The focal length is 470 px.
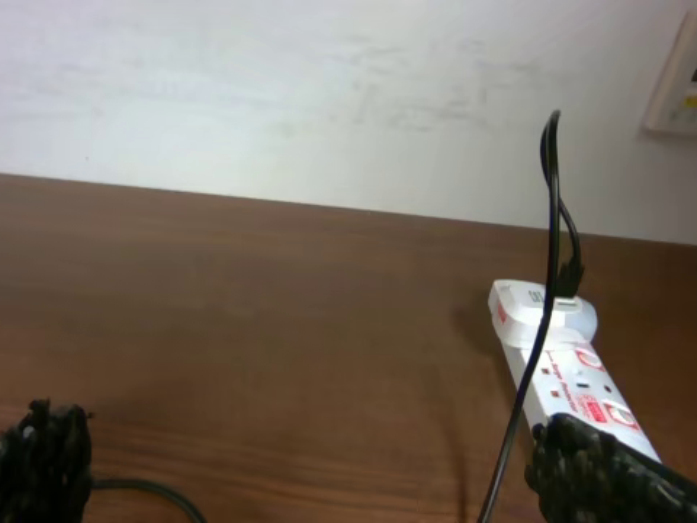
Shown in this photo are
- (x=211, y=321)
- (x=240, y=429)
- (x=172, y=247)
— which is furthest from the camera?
(x=172, y=247)

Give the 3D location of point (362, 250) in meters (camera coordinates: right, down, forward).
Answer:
(0.015, -0.012, 0.531)

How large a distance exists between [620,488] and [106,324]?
0.381 meters

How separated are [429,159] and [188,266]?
0.323m

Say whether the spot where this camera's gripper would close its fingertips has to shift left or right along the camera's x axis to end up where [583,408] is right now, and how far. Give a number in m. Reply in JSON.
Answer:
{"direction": "right", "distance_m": 0.158}

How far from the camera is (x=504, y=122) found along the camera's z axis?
57.4cm

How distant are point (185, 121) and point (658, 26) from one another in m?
0.546

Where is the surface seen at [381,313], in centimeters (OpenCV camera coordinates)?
(2.9, 4.7, 42.9)

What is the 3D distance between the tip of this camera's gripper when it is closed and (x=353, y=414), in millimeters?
238

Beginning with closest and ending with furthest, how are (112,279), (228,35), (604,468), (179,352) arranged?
(604,468) < (179,352) < (112,279) < (228,35)

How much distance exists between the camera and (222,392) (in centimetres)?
32.4

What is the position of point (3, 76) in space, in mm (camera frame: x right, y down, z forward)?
(-428, -230, 553)

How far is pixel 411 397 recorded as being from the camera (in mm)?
342

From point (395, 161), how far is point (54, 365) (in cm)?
43.4

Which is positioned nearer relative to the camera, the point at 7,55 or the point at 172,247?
the point at 172,247

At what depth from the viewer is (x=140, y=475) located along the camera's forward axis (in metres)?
0.262

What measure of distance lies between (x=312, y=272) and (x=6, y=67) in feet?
1.520

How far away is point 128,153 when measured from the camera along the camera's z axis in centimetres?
59.9

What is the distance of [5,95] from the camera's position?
56.5cm

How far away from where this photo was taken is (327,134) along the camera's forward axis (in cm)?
58.4

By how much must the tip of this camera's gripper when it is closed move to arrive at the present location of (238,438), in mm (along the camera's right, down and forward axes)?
(-63, 77, 198)

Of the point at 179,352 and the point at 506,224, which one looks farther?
the point at 506,224

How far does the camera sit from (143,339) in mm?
360

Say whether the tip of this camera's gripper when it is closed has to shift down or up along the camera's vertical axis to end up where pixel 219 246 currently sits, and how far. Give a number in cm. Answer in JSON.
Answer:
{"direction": "up", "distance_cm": 5.1}

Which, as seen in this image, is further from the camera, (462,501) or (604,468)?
(462,501)

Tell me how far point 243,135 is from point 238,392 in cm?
36.6

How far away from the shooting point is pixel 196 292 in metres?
0.424
